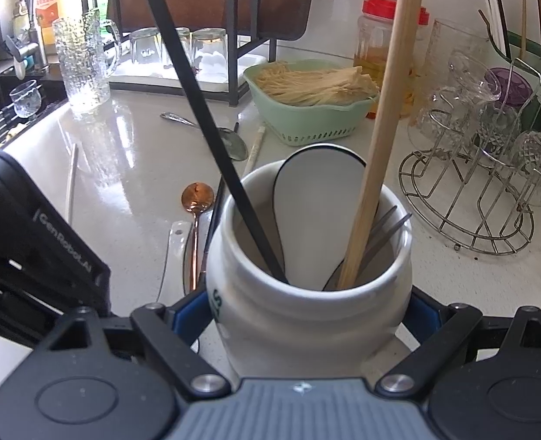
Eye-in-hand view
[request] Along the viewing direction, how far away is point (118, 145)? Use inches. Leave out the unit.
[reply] 14.2
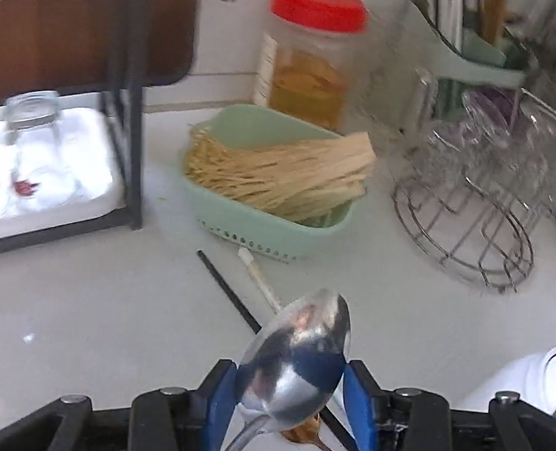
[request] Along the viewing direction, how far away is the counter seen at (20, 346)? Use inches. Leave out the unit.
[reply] 10.2
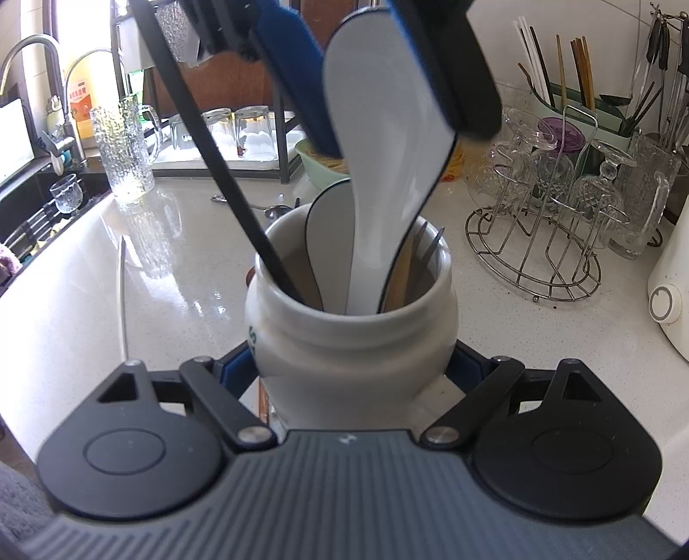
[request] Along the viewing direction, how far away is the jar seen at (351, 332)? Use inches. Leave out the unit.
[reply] 3.1
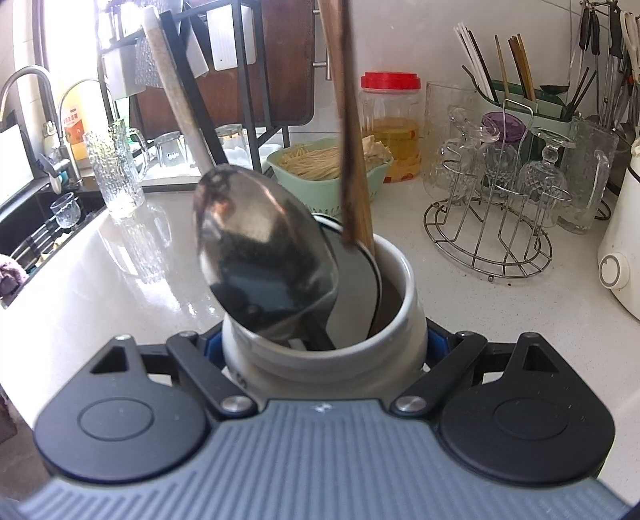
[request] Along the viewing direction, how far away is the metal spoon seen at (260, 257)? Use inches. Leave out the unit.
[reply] 3.0
